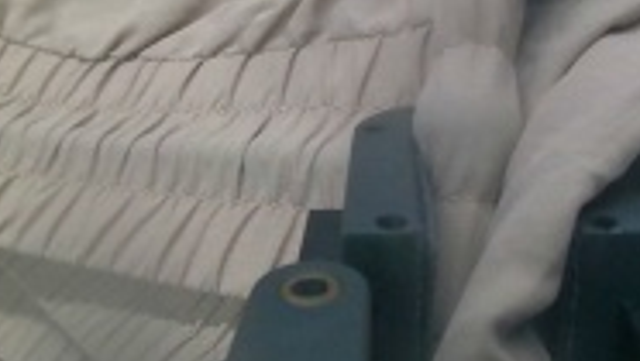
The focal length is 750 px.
<question>Estimate the distance between the camera and the spot at pixel (559, 208). Give it in cm. No need to be exact.</question>
<answer>Approx. 8 centimetres.</answer>
<question>Estimate the distance between the camera and the spot at pixel (562, 197). Give it in cm. No need to be exact.</question>
<answer>Approx. 8 centimetres.</answer>
<question>Estimate the distance between the camera and the spot at pixel (638, 245). Give it in cm. No need to be exact.</question>
<answer>Approx. 7 centimetres.</answer>
<question>Estimate the distance between the camera and the spot at pixel (607, 228). Give it in cm. No need to be exact.</question>
<answer>Approx. 8 centimetres.</answer>
<question>Estimate the distance between the camera and the spot at pixel (535, 359). Give it in cm. No need to be exact.</question>
<answer>Approx. 8 centimetres.</answer>
